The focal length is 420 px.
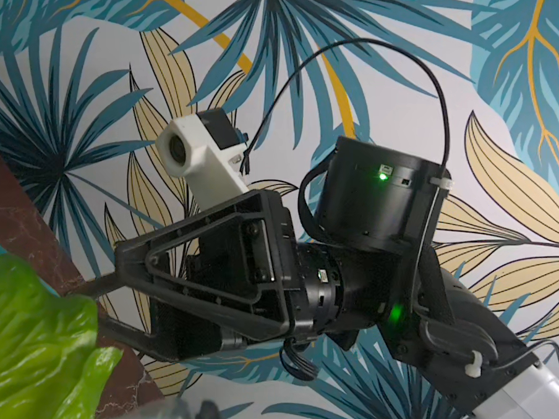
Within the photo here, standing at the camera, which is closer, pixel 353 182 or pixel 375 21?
pixel 353 182

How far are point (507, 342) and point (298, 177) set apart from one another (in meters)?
0.36

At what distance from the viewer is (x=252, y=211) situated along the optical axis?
0.21 metres

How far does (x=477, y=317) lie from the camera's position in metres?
0.29

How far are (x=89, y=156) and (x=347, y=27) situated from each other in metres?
0.41

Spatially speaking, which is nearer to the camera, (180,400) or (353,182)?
(353,182)

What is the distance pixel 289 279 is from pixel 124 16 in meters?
0.51

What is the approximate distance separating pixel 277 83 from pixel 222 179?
0.36 meters

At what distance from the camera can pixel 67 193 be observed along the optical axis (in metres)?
0.61

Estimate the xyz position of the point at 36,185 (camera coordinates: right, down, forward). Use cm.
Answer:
(-39.4, -3.7, 60.9)

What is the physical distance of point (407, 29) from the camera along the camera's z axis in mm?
575

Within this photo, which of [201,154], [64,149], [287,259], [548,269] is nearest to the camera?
[287,259]

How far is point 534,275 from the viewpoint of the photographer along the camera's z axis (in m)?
0.66

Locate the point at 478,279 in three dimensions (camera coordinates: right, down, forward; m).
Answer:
(0.266, 0.088, 0.656)

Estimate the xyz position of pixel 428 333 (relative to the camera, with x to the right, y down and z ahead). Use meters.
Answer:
(0.085, 0.068, 0.278)

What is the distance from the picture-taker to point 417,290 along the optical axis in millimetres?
290

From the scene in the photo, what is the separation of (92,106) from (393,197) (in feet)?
1.60

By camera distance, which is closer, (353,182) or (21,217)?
(353,182)

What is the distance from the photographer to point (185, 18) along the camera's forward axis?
56.3 centimetres

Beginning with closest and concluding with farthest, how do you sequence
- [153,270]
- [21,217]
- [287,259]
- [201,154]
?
[153,270] < [287,259] < [201,154] < [21,217]

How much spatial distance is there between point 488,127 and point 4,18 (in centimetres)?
70.8

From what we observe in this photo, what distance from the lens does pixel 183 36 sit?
568mm

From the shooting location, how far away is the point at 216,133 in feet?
0.89
